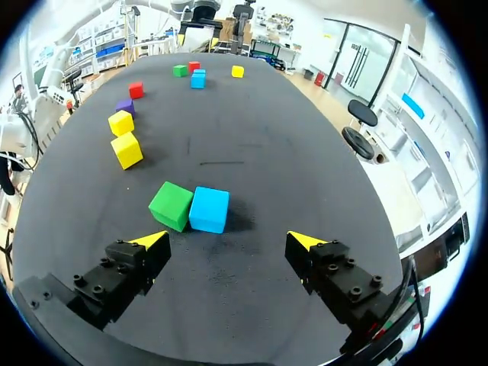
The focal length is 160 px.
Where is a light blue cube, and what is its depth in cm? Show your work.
Pixel: (210, 210)
Opposite edges: (191, 206), (227, 213)
Span in pixels = √((227 - 191)² + (213 - 206)²) = 37 px
Physical span ≈ 3.0 cm
Distance = focal length × physical span / span in pixels = 160 × 3.0 / 37 = 13.0 cm
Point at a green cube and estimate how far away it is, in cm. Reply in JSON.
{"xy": [171, 207], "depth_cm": 12.5}
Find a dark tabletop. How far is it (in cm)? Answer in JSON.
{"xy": [259, 137], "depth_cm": 24.9}
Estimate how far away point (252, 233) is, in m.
0.154
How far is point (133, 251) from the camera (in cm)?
6.1
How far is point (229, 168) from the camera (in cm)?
20.0
